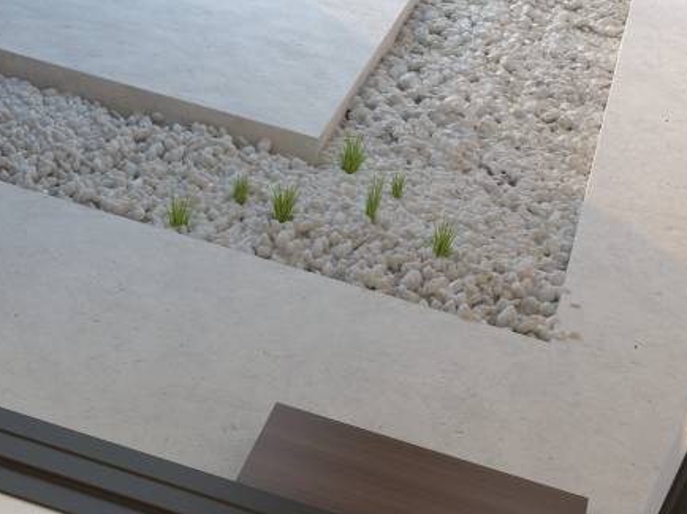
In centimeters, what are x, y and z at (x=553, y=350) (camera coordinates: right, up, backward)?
(54, -25, -371)

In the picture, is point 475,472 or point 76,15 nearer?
point 475,472

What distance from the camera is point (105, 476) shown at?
2.64 metres

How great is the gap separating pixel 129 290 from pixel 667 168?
215 cm

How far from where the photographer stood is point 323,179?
4342 mm

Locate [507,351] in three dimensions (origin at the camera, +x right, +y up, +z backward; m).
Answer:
(0.42, -0.25, -3.65)

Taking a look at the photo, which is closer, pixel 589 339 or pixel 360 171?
pixel 589 339

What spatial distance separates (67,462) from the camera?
265 centimetres

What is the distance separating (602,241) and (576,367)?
767mm

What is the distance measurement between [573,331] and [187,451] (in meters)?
1.24

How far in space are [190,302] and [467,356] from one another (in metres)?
0.71

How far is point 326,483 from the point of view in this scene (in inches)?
112

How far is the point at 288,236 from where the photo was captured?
12.8 feet

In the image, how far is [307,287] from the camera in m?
3.74

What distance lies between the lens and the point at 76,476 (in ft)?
8.60

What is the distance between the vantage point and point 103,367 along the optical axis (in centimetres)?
322

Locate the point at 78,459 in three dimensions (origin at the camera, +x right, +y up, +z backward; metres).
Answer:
(-0.51, -0.39, -2.67)

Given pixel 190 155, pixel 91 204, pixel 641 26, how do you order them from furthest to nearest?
1. pixel 641 26
2. pixel 190 155
3. pixel 91 204

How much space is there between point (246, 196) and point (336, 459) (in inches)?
54.1

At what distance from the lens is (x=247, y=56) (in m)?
4.88

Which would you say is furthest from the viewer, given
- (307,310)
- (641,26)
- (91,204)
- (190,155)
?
(641,26)

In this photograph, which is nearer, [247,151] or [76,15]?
[247,151]

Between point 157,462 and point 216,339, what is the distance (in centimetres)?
73
